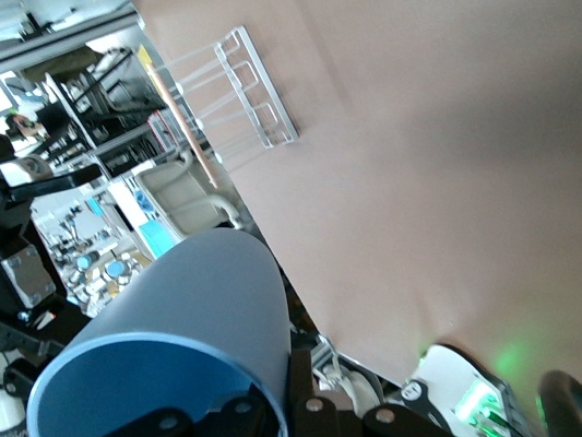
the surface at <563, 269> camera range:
0.48 metres
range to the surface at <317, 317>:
1.29 metres
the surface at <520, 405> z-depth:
0.70 metres
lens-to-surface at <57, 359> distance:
0.12 metres
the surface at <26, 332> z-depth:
0.35 metres
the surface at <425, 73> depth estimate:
0.50 metres
